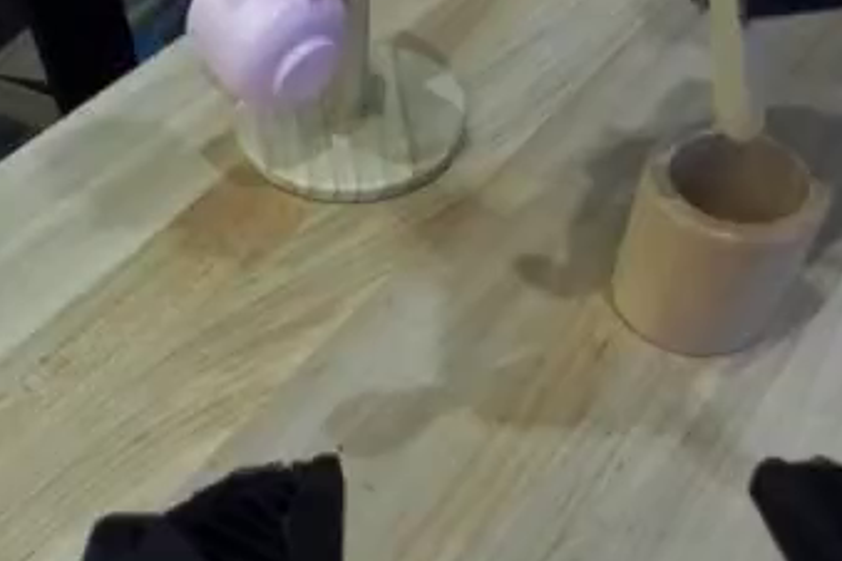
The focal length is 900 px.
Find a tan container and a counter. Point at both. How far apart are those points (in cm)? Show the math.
Tan container: pixel (719, 237), depth ≈ 27.8 cm
Counter: pixel (6, 453), depth ≈ 30.8 cm
Gap across the image ≈ 24.0 cm
Depth gap = 30.8 − 27.8 = 3.0 cm
Straight-line distance = √(gap across the image² + depth gap²) = √(24.0² + 3.0²) = 24.2 cm
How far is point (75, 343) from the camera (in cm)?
33.4
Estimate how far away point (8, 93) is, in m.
1.73
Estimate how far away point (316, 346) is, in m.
0.33
